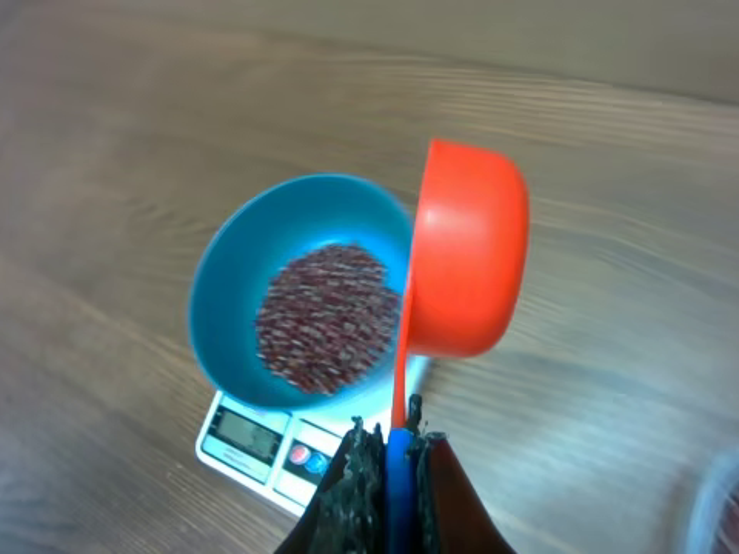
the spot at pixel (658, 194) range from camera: 38.3 cm
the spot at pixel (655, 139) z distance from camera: 40.2 cm
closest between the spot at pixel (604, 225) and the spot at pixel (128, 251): the spot at pixel (604, 225)
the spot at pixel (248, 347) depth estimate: 38.6 cm
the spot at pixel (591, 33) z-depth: 46.2 cm
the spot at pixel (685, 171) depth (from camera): 38.3 cm
